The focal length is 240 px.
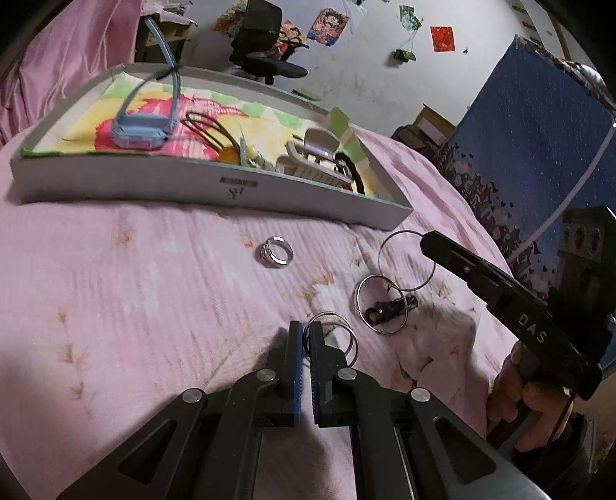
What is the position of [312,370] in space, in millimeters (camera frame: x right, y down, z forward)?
(3, 38, 82)

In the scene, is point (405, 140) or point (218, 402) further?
point (405, 140)

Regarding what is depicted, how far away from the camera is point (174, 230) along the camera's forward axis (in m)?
0.113

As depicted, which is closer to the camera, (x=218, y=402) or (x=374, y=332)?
(x=218, y=402)

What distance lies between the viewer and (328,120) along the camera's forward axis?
32.7 cm

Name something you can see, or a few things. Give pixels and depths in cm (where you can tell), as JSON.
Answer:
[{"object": "thick silver ring", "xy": [276, 252]}, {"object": "grey box", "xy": [216, 185], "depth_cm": 12.4}, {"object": "blue watch", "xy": [143, 129], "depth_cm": 12.2}, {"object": "blue patterned board", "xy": [531, 154]}, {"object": "large thin wire hoop", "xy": [408, 262]}, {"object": "silver hoop ring", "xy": [339, 331]}]

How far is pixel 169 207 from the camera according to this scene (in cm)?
12.0

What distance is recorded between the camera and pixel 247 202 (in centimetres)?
14.5

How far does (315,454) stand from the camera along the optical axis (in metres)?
0.075

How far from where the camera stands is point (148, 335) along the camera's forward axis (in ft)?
0.242

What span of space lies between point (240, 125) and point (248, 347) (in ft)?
0.740

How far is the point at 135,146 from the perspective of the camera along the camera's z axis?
12.7 cm

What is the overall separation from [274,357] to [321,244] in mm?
93

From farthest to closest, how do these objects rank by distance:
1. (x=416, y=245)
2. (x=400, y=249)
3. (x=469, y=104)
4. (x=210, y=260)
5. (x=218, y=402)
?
(x=469, y=104)
(x=416, y=245)
(x=400, y=249)
(x=210, y=260)
(x=218, y=402)

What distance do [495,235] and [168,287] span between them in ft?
4.117

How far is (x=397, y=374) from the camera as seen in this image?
0.126m

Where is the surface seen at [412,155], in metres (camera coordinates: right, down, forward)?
(0.288, -0.299, 0.533)

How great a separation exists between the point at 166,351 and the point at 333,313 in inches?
3.59
